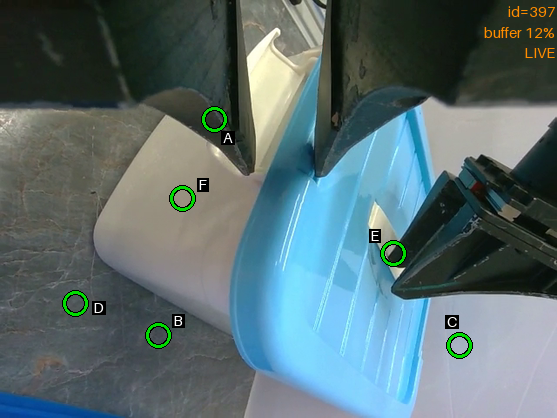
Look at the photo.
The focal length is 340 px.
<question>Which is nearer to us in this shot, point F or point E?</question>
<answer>Point F sits closer.</answer>
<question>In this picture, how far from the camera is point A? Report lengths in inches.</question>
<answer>Its depth is about 3.4 inches.</answer>
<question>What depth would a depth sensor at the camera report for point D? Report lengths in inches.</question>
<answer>The camera is 9.7 inches from point D.</answer>
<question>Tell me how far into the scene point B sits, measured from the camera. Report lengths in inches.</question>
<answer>Roughly 12.1 inches.</answer>
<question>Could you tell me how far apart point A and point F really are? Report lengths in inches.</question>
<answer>About 4.8 inches apart.</answer>
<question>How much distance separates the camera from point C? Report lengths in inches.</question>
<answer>It's roughly 15.6 inches from the lens.</answer>
